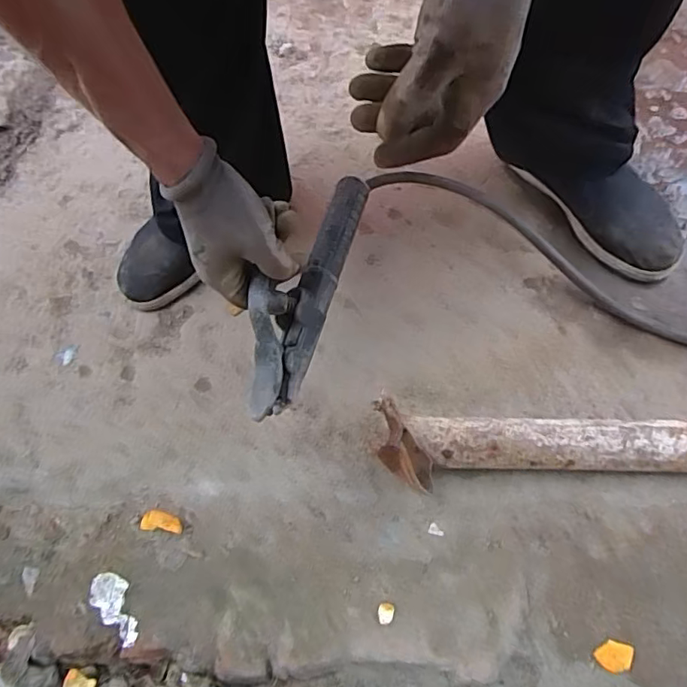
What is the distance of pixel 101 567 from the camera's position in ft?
1.746

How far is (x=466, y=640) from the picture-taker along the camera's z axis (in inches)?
18.88

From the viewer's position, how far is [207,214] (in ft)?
1.355

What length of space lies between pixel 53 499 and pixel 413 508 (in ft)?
1.254

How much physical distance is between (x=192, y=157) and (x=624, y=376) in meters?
0.476

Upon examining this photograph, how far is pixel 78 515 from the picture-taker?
22.22 inches

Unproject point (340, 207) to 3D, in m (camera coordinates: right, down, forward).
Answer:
(-0.003, -0.143, 0.565)

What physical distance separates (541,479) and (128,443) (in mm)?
436

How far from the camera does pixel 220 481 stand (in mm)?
559

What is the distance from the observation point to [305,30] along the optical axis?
2.806 ft

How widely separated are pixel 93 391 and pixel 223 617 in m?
0.294

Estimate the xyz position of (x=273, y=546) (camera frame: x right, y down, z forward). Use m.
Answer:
(-0.068, 0.199, 0.527)

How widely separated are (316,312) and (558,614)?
0.354m

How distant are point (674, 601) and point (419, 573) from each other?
0.229 m

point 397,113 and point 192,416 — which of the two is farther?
point 192,416

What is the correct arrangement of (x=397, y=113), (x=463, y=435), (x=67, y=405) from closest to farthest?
(x=397, y=113) → (x=463, y=435) → (x=67, y=405)

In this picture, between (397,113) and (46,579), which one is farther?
(46,579)

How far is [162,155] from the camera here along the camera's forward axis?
388mm

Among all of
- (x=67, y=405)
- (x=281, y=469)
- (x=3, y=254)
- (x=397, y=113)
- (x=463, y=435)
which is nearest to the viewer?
(x=397, y=113)

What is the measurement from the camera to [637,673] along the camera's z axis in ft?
1.521

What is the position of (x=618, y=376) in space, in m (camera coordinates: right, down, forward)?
(0.291, 0.035, 0.570)

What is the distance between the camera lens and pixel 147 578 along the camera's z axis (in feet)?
1.726
